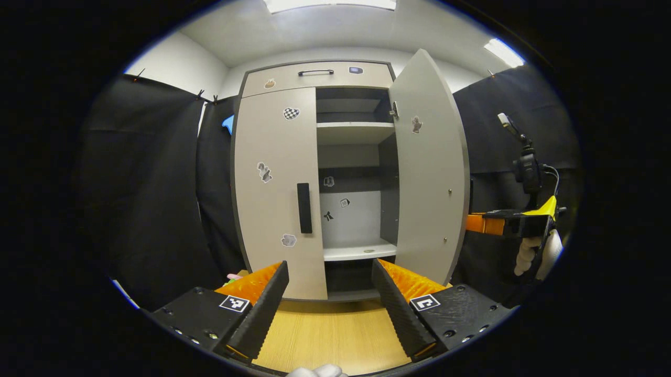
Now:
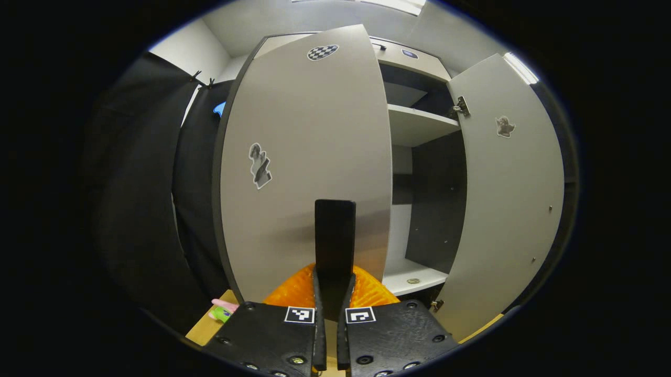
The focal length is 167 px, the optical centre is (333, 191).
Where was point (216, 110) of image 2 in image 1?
[224, 124]
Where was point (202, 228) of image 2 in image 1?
[223, 218]
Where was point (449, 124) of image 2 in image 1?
[385, 127]
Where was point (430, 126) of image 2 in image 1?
[375, 130]
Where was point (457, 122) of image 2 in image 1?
[392, 124]
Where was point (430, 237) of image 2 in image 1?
[389, 215]
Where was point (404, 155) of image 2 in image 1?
[372, 151]
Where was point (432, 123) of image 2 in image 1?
[371, 131]
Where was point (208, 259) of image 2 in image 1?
[229, 243]
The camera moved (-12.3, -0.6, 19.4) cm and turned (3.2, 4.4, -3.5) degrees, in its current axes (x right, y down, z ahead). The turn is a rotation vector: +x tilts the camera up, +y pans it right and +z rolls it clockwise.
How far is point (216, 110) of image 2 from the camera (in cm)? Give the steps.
In image 1: (224, 124)
Lens distortion: too large to triangulate
Depth by eye ≈ 60.0 cm
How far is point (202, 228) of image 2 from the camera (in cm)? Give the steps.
In image 1: (223, 218)
Lens distortion: too large to triangulate
Depth by eye ≈ 59.3 cm
